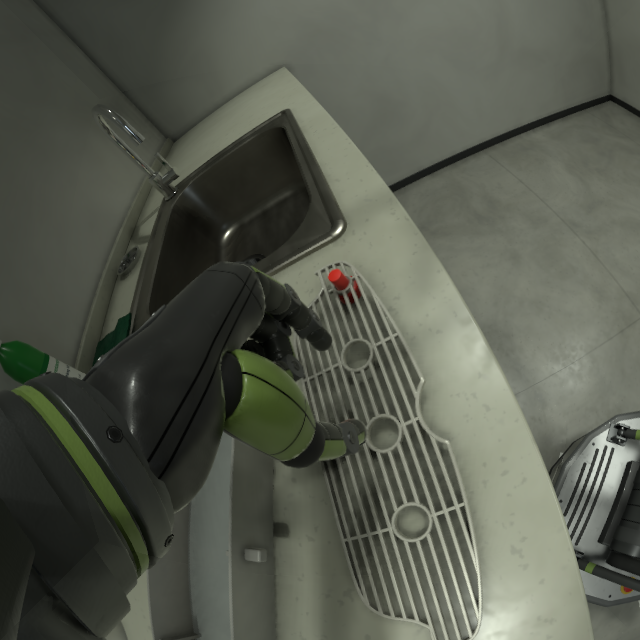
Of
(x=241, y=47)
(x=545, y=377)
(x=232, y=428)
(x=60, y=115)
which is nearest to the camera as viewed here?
(x=232, y=428)

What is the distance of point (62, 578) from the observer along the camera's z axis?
0.094 ft

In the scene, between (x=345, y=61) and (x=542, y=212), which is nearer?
(x=345, y=61)

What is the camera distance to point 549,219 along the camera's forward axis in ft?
3.815

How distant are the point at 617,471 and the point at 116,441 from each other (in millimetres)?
953

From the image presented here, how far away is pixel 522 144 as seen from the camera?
1432 millimetres

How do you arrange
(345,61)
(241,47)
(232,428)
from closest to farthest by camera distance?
(232,428)
(241,47)
(345,61)

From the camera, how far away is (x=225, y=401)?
93 mm

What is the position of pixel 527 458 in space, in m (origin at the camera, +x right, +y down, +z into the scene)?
(0.137, 0.091, 0.171)

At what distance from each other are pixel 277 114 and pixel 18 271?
2.234ft

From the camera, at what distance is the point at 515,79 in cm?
120.0

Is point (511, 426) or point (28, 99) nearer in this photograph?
point (511, 426)

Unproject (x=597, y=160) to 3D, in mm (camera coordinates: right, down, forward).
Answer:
(1470, -845, 1137)

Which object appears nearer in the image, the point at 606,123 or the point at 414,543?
the point at 414,543

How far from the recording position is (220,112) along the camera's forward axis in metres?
1.100

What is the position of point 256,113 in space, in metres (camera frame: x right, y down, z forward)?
(-0.186, -0.605, 0.813)

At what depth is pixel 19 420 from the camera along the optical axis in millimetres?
42

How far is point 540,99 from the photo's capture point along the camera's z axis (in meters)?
1.289

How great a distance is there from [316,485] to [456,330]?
0.164 metres

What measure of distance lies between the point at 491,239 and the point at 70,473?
4.973 feet

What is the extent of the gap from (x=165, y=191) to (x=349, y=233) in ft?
2.047

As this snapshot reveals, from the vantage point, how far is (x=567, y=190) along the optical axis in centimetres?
117.0

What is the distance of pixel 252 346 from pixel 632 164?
2056mm
